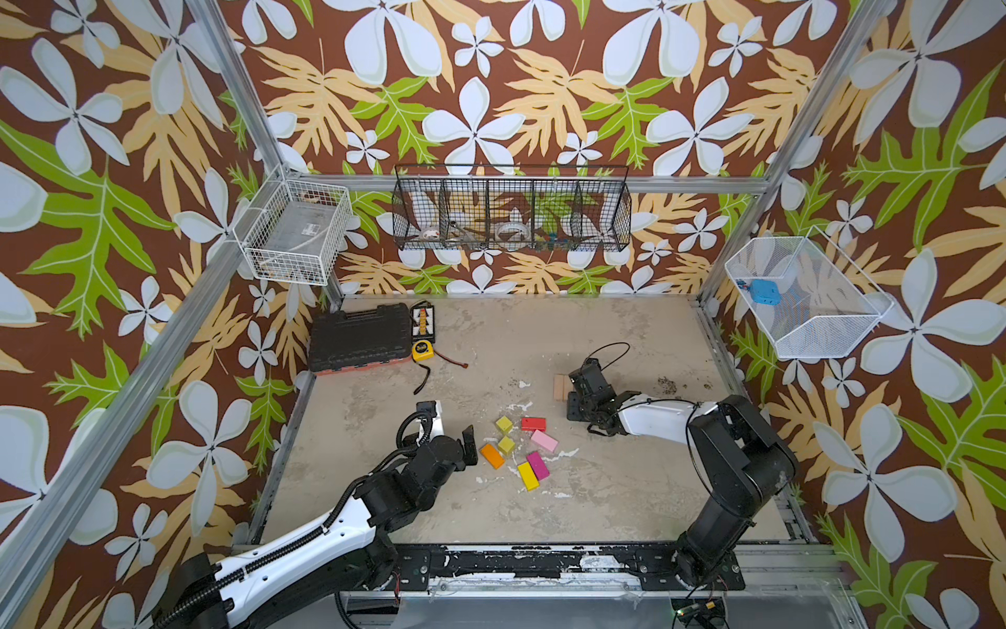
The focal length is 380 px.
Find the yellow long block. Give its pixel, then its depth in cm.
(528, 476), 86.6 cm
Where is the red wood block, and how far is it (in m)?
(526, 424), 0.941 m
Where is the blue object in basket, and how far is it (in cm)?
(763, 290), 87.6 cm
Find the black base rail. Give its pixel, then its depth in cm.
(627, 565), 76.2 cm
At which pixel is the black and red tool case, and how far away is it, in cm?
(340, 339), 107.1 cm
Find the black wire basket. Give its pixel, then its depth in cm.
(459, 208), 100.2 cm
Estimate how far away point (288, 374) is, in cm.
100.8
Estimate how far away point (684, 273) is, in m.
1.200
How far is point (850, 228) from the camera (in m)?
0.738
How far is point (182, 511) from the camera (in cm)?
65.3
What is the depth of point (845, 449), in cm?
74.3
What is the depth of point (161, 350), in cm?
58.9
